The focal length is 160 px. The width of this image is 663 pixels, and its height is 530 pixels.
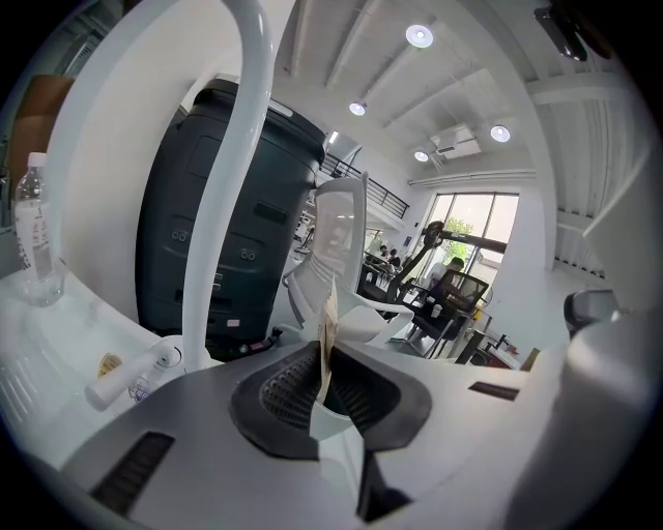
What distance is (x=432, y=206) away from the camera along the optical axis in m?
5.25

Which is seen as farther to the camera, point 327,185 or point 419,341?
point 419,341

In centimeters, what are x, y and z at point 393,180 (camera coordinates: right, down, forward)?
(257.2, -342.7, 556.9)

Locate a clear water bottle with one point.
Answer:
(36,229)

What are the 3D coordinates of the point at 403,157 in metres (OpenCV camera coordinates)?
(2.938, -4.271, 5.112)

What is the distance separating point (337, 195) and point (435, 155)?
246.41 inches

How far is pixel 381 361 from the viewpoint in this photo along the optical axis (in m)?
0.07

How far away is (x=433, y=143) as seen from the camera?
12.407 feet

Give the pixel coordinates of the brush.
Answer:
(329, 326)

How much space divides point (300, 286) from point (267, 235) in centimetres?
26.6

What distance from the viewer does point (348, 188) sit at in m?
0.42

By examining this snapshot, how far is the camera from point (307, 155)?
18.43 inches

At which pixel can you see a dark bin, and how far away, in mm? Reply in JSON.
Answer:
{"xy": [243, 208], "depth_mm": 424}

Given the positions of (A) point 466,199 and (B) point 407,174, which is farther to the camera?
(B) point 407,174

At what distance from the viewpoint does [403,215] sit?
6244 mm

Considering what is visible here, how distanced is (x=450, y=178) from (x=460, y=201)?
885 mm

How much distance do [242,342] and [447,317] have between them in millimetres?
1501

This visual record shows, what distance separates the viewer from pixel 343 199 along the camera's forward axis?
0.46 meters

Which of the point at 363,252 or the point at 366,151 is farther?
the point at 366,151

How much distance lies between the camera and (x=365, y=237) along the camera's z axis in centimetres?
42.4
